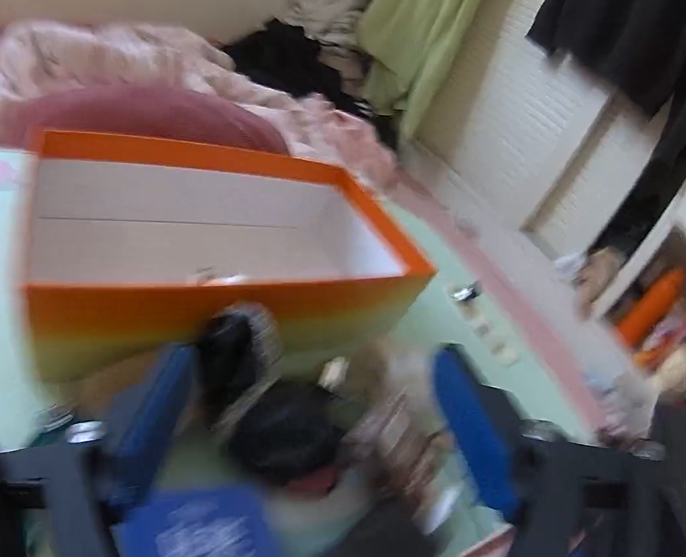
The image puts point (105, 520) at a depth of 50 mm.
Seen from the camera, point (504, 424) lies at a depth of 77 mm.
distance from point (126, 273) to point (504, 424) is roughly 214 mm
